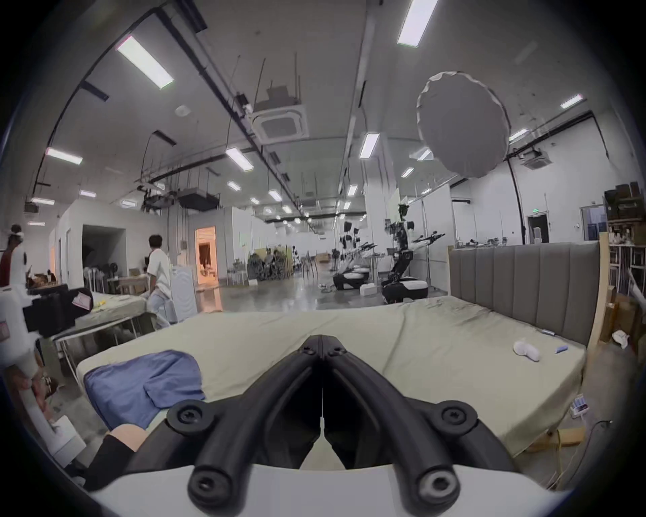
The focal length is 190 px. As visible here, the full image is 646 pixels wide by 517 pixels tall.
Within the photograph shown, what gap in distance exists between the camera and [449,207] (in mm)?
2457

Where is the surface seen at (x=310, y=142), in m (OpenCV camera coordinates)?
(-0.502, -4.524, 6.575)

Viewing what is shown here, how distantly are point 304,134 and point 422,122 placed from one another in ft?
9.251

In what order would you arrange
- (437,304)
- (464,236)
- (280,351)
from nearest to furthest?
(280,351) < (437,304) < (464,236)

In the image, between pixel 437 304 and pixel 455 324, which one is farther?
pixel 437 304

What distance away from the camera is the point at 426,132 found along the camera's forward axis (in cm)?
123.5

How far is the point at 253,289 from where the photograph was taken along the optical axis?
5.474 meters

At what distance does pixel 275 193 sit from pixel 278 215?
1.187 m

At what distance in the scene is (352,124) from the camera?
427.7 cm

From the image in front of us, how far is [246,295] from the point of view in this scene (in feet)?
15.595

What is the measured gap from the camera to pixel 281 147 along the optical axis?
6.753m

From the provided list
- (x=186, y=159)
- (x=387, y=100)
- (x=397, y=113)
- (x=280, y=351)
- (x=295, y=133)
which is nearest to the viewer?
(x=280, y=351)

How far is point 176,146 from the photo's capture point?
16.127ft

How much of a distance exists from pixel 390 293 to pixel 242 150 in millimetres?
4851

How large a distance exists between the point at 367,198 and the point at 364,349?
21.100ft

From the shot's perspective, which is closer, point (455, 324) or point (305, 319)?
point (455, 324)

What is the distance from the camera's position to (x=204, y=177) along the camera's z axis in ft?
23.175

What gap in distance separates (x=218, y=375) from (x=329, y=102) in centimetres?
640.4

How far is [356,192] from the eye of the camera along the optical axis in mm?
7980

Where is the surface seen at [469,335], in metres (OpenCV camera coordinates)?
(0.605, 0.316, 0.597)

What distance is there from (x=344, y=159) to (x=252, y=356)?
7.408 m

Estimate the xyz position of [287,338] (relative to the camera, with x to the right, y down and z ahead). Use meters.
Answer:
(-0.170, 0.374, 0.850)
